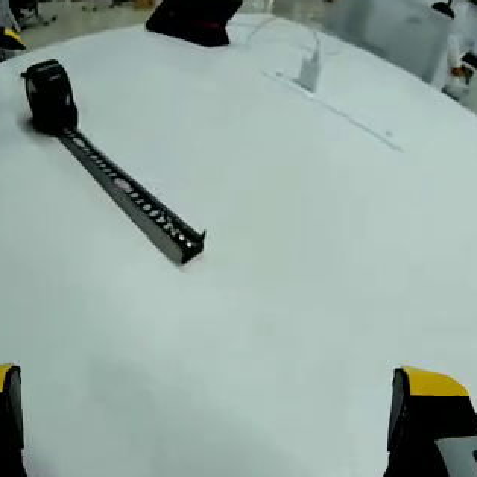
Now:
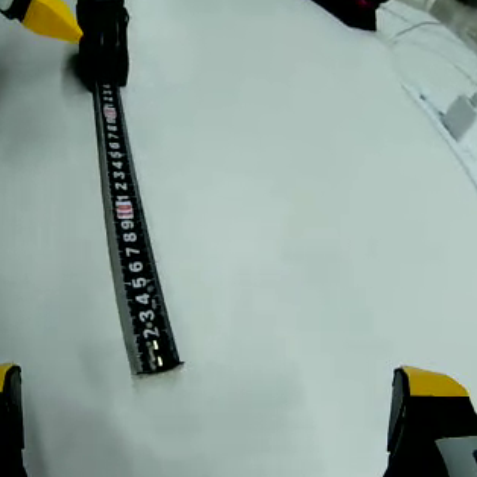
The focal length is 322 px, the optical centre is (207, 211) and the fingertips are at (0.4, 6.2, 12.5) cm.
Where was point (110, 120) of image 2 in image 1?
[84, 149]
